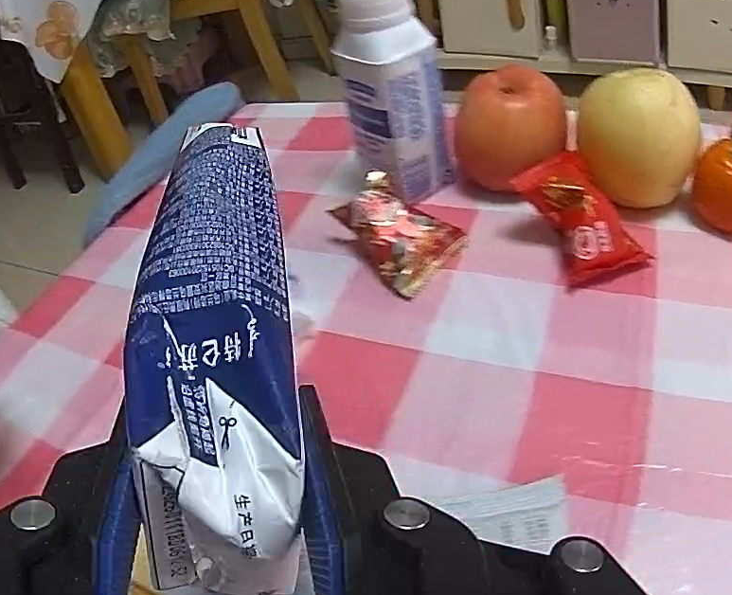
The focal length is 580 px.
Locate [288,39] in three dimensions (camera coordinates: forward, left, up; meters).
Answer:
(1.741, 0.224, 0.828)

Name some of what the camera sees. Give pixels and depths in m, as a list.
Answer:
- red snack packet (585, 224): 0.283 m
- crumpled foil wrapper (401, 238): 0.309 m
- upright milk bottle (391, 86): 0.303 m
- tabletop (699, 389): 0.230 m

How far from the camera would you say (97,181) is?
1479 millimetres

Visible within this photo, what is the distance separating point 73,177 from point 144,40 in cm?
43.1

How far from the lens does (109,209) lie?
413 mm

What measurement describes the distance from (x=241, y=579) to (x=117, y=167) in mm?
1500

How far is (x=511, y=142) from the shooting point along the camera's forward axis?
321mm

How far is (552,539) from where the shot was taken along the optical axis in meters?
0.192

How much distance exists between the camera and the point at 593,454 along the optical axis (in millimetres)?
221

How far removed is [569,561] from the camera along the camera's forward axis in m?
0.076

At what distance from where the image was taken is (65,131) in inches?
58.36

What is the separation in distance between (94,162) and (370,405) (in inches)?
62.25

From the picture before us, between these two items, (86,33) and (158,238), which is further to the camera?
(86,33)

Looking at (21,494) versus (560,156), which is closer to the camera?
(21,494)

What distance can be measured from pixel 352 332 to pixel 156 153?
0.265m

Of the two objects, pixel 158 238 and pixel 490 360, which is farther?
pixel 490 360

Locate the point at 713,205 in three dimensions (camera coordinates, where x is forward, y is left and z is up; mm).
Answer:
(285, -200, 46)

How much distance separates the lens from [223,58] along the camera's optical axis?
181.3 centimetres
